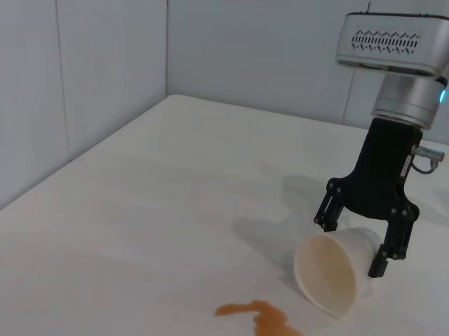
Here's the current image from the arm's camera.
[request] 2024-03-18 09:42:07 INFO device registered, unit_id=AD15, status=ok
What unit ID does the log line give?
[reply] The log line gives the unit ID as AD15.
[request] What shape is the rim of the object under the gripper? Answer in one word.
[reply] Round
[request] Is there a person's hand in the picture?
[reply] No, there isn't.
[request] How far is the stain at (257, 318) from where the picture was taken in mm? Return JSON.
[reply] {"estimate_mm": 398}
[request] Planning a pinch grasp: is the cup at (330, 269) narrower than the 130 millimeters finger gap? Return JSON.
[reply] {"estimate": true}
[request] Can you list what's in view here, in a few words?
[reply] Robot gripper, white cup, orange-brown spill, white table
